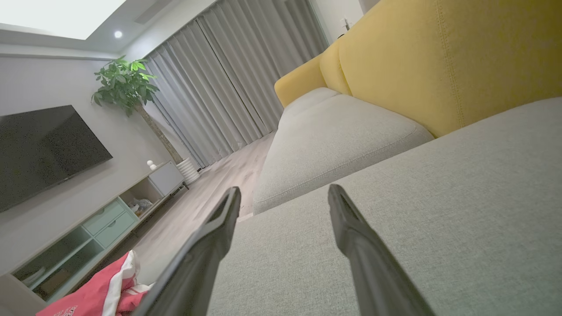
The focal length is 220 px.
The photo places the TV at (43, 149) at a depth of 194.1 cm.
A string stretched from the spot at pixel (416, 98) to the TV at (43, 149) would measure 293.9 cm.
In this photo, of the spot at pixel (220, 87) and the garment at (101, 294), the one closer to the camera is the garment at (101, 294).
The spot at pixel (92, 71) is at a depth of 284.0 cm.
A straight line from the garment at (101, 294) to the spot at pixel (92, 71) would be 373.3 cm long.
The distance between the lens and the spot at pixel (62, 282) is 165.1 cm.
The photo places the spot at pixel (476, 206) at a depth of 22.9 cm.
